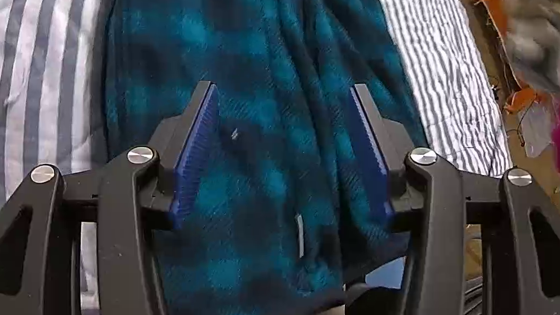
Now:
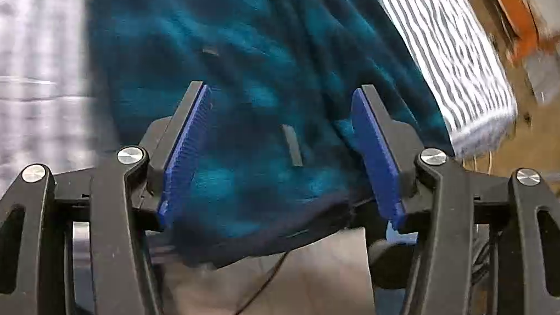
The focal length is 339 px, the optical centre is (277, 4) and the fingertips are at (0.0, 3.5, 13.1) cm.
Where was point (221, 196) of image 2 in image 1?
[227, 287]
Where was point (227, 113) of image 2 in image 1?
[241, 203]
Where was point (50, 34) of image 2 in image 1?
[52, 85]
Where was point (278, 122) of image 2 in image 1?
[289, 213]
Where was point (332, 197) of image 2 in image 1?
[329, 295]
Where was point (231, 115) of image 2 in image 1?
[244, 203]
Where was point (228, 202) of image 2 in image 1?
[233, 292]
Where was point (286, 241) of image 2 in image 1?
out of view
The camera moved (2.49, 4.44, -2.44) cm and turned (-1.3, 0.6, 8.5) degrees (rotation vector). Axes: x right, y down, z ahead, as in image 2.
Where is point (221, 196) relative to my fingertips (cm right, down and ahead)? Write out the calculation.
Same point in image 1: (227, 287)
Lens distortion: too large to triangulate
Depth ≈ 16.2 cm
Right of the camera ≈ -3.0 cm
Down from the camera ≈ 10.5 cm
Offset = (right, down, depth) − fingertips = (-3.0, 10.5, 16.2) − (0.0, 3.5, 13.1) = (-3.0, 7.0, 3.1) cm
If I closed now, would that point be between the fingertips? no
